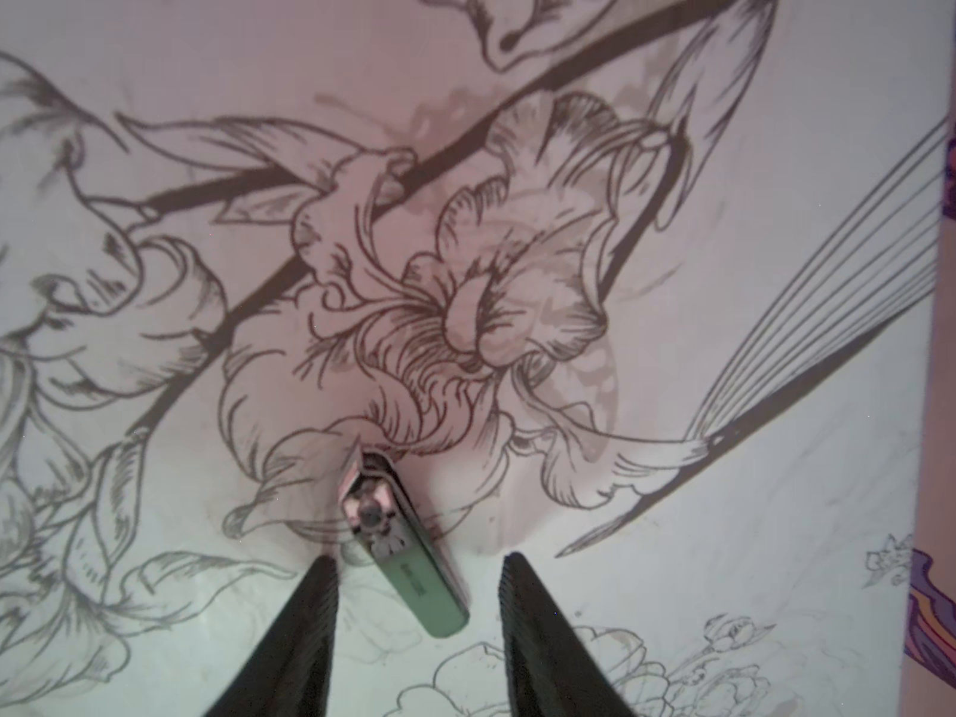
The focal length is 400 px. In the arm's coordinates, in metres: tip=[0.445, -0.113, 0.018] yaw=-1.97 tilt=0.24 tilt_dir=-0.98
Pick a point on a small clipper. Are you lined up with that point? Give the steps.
Small clipper: at (391, 533)
Where the gripper would land: (423, 579)
Offset right in the picture ≈ -0.008 m
Offset up in the picture ≈ 0.016 m
Picture right, in the arm's axes = (cos(yaw), sin(yaw)) = (cos(-1.97), sin(-1.97)) = (-0.389, -0.921)
Picture up, in the arm's axes = (-sin(yaw), cos(yaw)) = (0.921, -0.389)
Move = offset right × picture right + offset up × picture up = -0.008 × (-0.389, -0.921) + 0.016 × (0.921, -0.389) = (0.018, 0.001) m
Goal = tip + move = (0.445, -0.113) + (0.018, 0.001) = (0.463, -0.112) m
Length of the move = √(0.018² + 0.001²) = 0.018 m
Lined up (within 0.02 m)? 0.018 < 0.02, so yes
